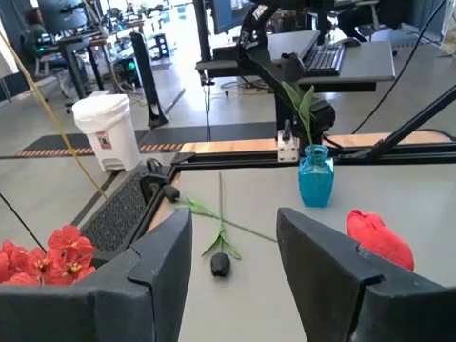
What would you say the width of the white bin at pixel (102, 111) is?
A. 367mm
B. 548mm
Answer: A
